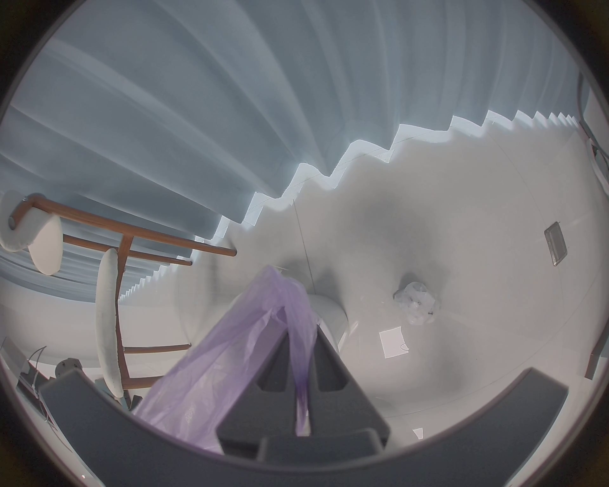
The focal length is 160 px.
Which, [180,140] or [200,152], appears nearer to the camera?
[180,140]

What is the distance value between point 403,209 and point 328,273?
285mm

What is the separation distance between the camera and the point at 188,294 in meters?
0.724

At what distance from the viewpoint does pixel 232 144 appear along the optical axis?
331 mm

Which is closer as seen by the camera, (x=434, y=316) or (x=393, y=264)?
(x=434, y=316)

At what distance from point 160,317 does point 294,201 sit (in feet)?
3.740

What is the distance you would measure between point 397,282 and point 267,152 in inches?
19.51

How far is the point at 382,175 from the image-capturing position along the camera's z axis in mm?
465

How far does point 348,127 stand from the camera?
43.2cm

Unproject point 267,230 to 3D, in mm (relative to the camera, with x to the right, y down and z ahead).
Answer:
(-130, -48, 597)

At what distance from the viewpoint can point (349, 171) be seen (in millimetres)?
516

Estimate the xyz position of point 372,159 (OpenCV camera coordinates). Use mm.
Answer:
(236, -284, 491)

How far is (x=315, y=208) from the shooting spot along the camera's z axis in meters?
0.537

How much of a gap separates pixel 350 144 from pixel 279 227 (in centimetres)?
40.2

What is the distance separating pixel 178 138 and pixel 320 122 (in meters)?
0.368

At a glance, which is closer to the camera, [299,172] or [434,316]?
[434,316]

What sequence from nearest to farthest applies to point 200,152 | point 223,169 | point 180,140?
1. point 180,140
2. point 200,152
3. point 223,169

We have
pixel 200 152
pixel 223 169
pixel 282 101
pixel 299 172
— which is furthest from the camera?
pixel 299 172

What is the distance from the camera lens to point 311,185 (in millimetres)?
567

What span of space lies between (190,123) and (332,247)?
0.461m

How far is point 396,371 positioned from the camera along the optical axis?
31.8cm

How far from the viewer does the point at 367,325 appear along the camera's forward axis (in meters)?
0.385

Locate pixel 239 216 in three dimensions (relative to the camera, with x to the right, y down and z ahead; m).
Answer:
(-0.245, -0.104, 0.613)
